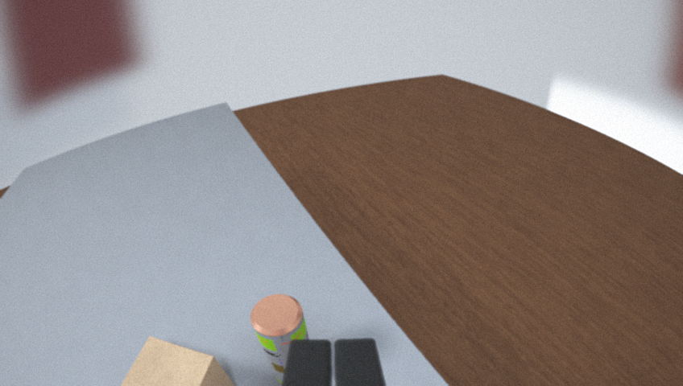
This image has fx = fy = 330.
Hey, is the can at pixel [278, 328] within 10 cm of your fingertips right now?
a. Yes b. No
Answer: b.
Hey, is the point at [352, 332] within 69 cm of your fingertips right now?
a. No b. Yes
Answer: b.
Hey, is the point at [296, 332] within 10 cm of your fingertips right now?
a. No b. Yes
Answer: a.
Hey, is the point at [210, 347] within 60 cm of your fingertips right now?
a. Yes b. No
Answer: a.
